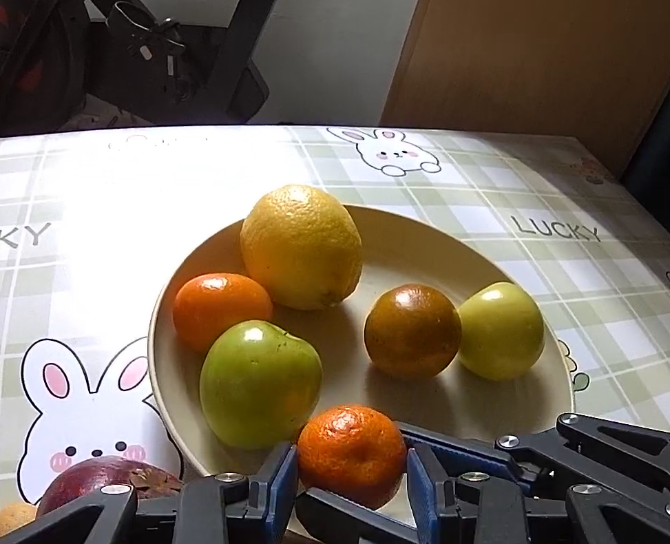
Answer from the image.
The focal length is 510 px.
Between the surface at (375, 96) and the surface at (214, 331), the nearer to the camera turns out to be the surface at (214, 331).
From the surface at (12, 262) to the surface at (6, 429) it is 104 mm.
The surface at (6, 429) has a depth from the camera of 175 mm.
